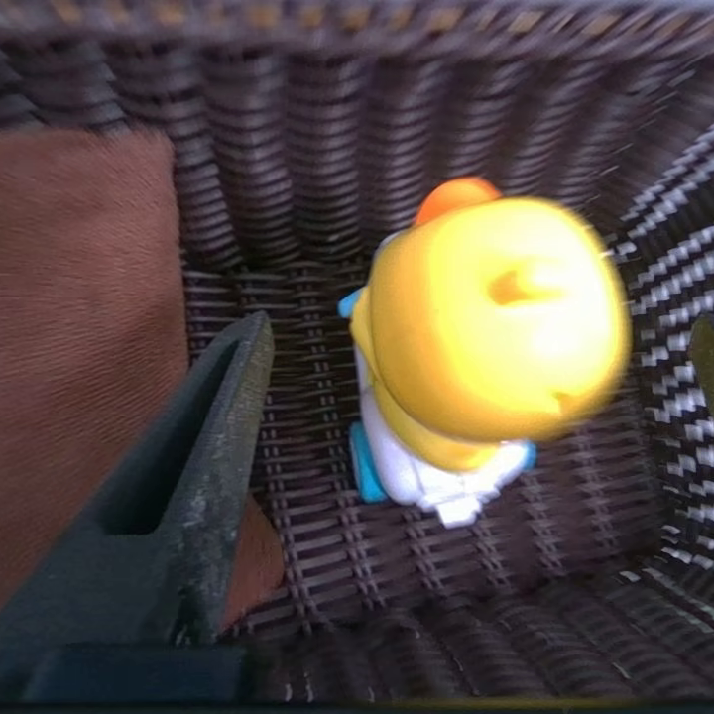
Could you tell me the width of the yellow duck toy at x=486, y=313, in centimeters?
around 5.4 cm
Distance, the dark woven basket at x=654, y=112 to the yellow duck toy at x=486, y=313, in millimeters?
around 124 mm
